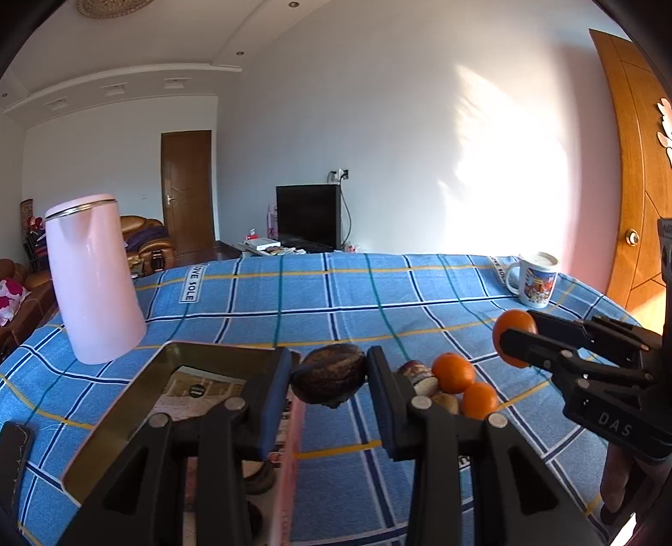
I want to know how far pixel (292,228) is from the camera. About 2063 mm
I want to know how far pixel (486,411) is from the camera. About 174 mm
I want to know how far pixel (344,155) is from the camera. About 1703 mm
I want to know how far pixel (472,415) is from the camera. About 179 mm
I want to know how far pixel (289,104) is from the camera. About 2045 mm
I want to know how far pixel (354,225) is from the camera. About 1774 mm
